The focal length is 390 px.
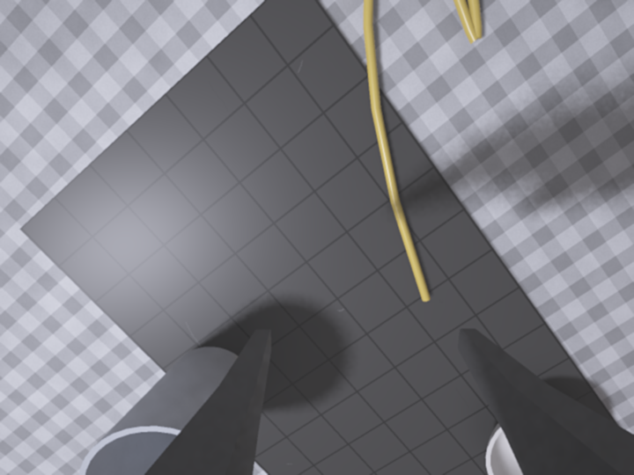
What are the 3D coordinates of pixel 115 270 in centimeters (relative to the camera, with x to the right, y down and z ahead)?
(-13.4, 2.2, 26.0)

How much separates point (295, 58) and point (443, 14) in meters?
0.085

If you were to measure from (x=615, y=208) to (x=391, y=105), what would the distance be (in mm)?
154

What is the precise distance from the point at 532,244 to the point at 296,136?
0.164 m

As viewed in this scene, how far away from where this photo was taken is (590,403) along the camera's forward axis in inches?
10.93

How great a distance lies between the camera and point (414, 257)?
0.807 ft

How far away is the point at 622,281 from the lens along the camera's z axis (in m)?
0.254

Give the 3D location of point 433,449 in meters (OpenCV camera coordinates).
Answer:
(0.087, 0.159, 0.292)

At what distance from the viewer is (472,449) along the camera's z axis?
29.1cm

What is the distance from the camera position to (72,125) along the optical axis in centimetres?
23.7

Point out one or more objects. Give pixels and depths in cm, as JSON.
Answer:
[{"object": "cup", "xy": [159, 414], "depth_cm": 19.3}]

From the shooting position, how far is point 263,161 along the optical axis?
238 mm

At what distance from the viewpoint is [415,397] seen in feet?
0.920

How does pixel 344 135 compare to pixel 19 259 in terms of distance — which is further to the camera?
pixel 19 259

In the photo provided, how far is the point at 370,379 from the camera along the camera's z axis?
277 mm

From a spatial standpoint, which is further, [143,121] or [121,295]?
[121,295]

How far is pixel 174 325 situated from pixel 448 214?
0.197 metres
